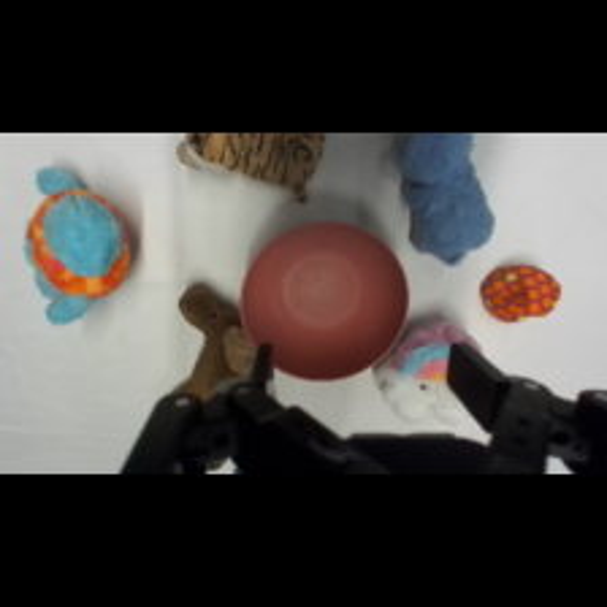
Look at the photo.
[INFO] measured depth of the pink bowl at [331, 299] (metres): 0.398
[INFO] the pink bowl at [331, 299] measured width (metres): 0.176
